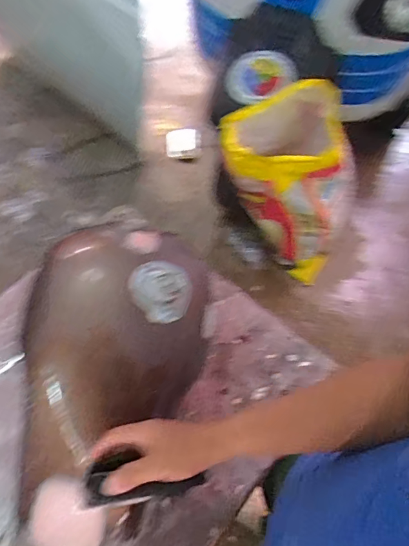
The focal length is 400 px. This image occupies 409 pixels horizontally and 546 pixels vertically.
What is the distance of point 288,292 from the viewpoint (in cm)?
171.3

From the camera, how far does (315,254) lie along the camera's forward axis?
1.764m

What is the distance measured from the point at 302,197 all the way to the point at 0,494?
3.954ft

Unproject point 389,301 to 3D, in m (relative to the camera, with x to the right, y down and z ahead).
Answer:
(0.824, 0.125, 1.804)

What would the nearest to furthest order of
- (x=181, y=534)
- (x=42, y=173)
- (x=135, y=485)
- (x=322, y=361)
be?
(x=135, y=485) < (x=181, y=534) < (x=322, y=361) < (x=42, y=173)

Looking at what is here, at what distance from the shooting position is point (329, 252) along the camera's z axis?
5.860ft

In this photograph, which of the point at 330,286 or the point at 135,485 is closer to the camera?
the point at 135,485

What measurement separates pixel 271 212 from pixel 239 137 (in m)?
0.304

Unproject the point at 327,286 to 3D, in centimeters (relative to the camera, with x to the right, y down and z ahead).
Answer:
(53.0, 6.0, 174.5)

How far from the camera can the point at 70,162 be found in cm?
187.5

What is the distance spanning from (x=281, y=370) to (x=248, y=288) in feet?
3.262

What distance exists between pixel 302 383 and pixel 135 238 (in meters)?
0.428

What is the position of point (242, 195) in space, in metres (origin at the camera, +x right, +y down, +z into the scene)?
(0.130, -0.269, 1.398)

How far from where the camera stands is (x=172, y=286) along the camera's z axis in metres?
0.572

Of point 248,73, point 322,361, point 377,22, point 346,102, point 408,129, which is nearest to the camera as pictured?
point 322,361

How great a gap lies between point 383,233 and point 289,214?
0.635 m

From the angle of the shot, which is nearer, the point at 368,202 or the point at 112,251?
the point at 112,251

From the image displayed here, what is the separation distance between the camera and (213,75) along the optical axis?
1915 millimetres

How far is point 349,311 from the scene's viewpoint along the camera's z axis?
5.717ft

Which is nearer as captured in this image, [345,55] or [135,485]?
[135,485]

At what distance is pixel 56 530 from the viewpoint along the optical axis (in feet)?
1.886

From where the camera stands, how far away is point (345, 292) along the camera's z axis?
5.780 feet

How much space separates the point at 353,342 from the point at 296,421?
1.373 metres
